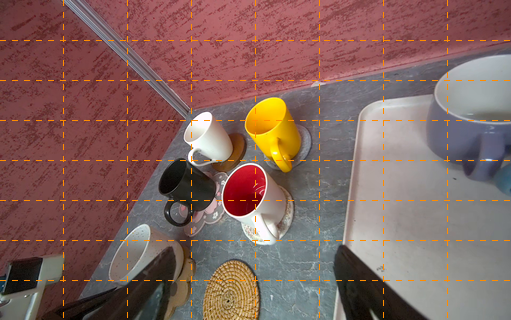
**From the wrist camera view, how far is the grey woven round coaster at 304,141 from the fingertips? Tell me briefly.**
Around 12.0 inches to the grey woven round coaster at 304,141.

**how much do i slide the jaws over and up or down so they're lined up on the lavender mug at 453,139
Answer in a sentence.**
I'd say 9.0 inches right and 0.5 inches up.

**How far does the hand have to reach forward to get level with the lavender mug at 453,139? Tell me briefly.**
About 4.8 inches along the axis.

